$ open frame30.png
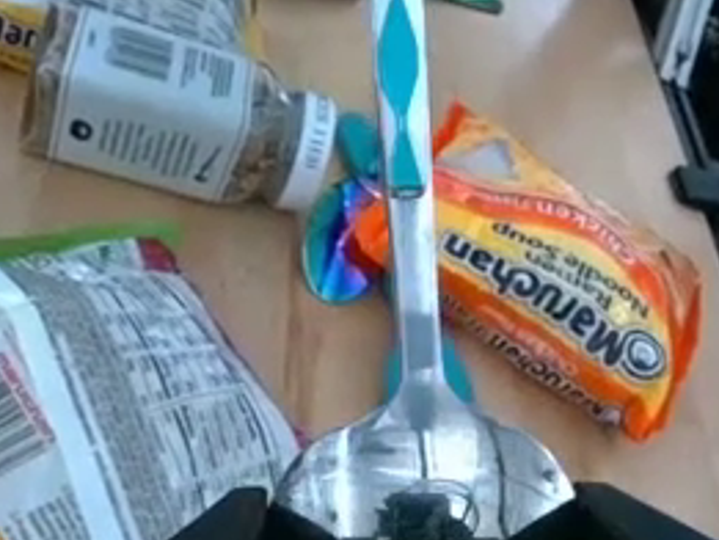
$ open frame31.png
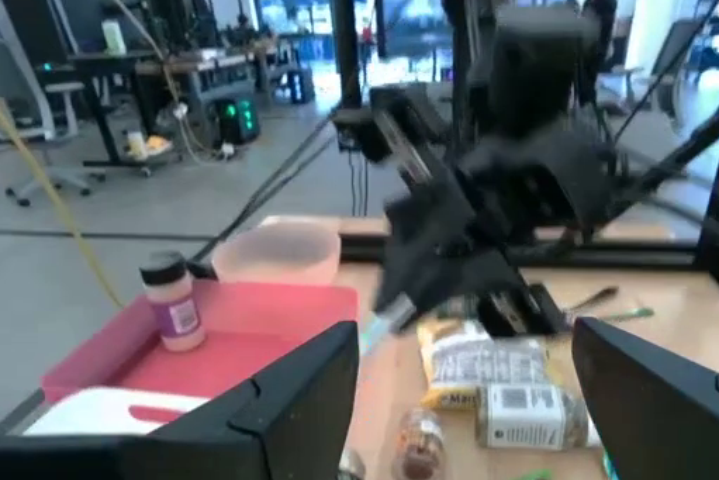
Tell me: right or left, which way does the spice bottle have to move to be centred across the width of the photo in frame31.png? Left.
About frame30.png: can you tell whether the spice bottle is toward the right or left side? Left.
